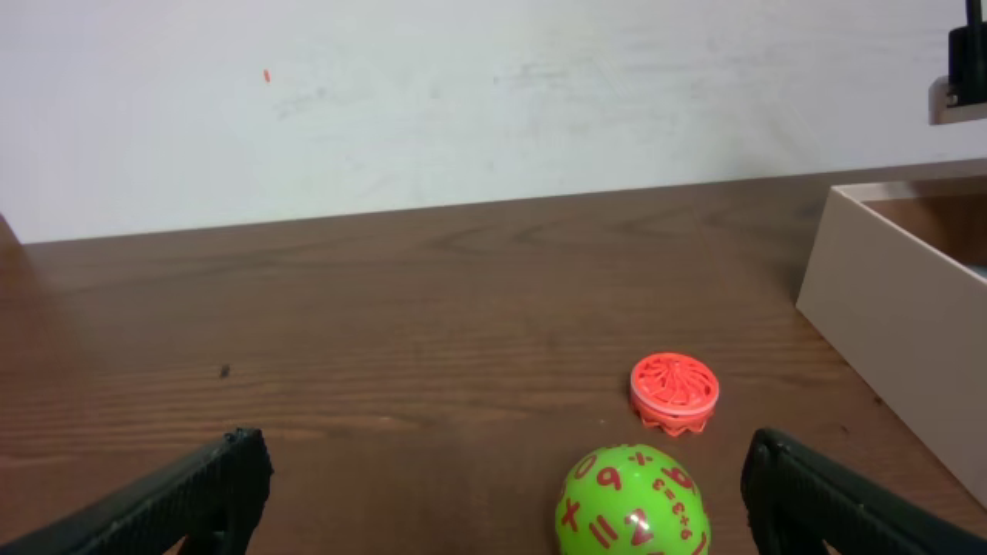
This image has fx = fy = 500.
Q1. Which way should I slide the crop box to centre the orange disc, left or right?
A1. right

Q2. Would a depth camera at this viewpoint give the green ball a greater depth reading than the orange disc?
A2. no

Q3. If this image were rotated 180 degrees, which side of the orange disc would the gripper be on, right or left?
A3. right

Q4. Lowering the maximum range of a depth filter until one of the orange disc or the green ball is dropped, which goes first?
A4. the orange disc

